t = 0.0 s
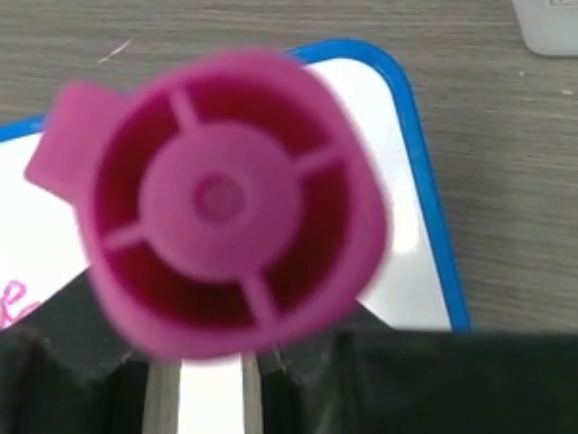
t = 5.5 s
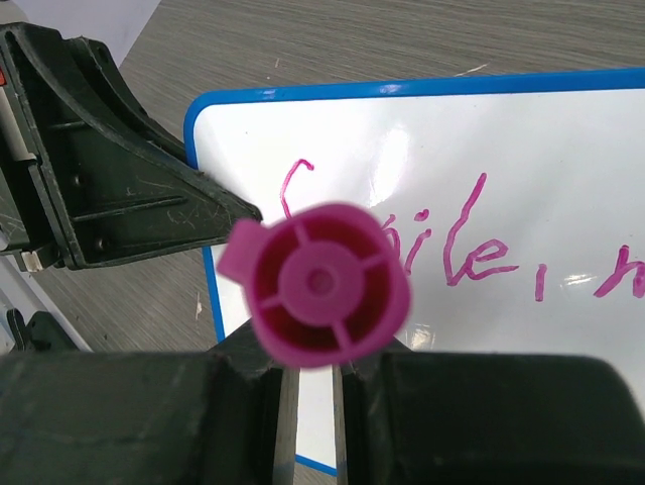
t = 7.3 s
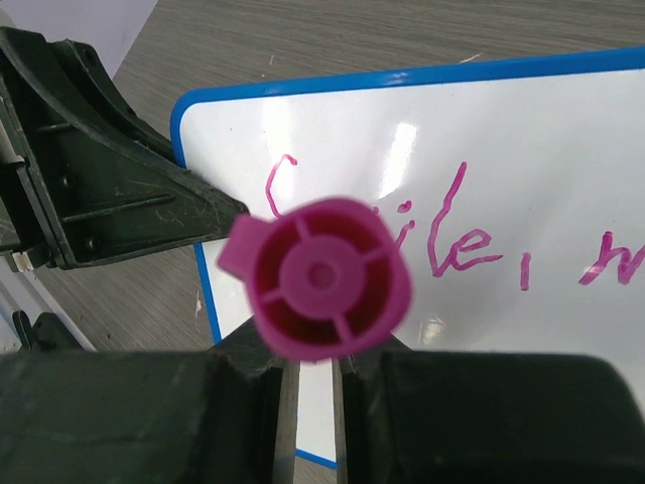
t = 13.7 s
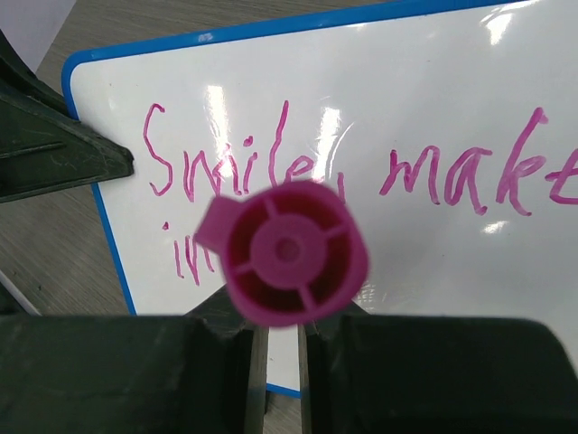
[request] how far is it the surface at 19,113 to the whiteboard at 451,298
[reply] 23.3 centimeters
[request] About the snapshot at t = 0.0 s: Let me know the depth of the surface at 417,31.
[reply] 36.1 centimeters
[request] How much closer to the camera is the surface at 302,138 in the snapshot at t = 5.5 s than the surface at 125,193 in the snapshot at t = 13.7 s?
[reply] 4.8 centimeters
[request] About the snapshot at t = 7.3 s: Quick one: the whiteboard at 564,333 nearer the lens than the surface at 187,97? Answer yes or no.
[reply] yes
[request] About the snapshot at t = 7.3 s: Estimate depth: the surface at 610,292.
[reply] 13.2 centimeters
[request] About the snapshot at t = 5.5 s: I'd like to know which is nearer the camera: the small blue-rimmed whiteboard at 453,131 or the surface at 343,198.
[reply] the small blue-rimmed whiteboard at 453,131
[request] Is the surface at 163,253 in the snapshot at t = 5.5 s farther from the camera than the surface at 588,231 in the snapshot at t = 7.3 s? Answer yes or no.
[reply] yes
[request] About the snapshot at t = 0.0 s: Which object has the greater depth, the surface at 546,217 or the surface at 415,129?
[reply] the surface at 546,217
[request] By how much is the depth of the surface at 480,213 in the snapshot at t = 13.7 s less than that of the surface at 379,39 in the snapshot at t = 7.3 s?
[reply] 19.1 centimeters
